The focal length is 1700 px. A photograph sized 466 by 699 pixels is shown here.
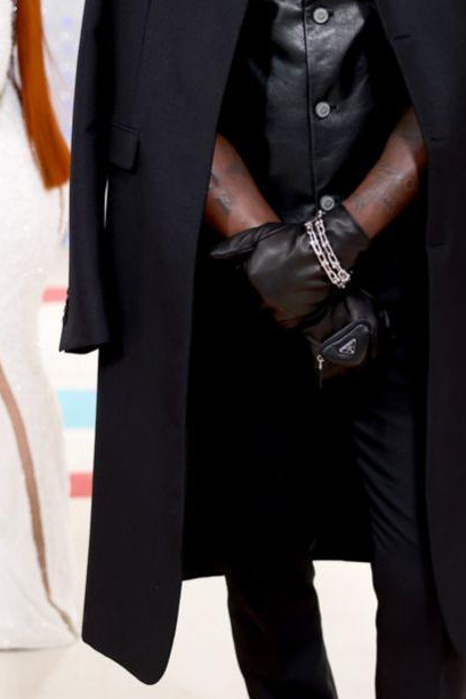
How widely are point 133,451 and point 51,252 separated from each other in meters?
1.06

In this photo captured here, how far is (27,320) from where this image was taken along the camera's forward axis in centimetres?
296

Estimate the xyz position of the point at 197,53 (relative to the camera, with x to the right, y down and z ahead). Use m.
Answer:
(-0.04, -0.32, 1.84)

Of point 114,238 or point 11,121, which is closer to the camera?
point 114,238

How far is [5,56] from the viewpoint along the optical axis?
2820 millimetres

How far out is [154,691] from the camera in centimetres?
282

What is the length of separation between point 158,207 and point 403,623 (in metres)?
0.55

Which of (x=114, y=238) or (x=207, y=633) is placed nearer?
(x=114, y=238)

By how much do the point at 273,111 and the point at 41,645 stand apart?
1.42m

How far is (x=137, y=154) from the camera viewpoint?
6.26 feet

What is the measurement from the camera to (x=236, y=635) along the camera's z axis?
6.98ft

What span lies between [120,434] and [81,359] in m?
2.63

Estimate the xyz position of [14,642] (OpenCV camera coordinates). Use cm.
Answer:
(-38, 50, 300)

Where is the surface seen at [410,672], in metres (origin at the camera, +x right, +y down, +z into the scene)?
(0.21, 0.37, 1.99)

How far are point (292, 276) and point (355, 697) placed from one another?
3.85ft

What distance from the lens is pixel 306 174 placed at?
1.89 m

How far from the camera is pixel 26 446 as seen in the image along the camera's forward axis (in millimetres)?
2981

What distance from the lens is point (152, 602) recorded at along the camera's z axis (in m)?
1.96

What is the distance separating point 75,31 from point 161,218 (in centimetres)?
442

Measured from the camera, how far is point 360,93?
6.14ft
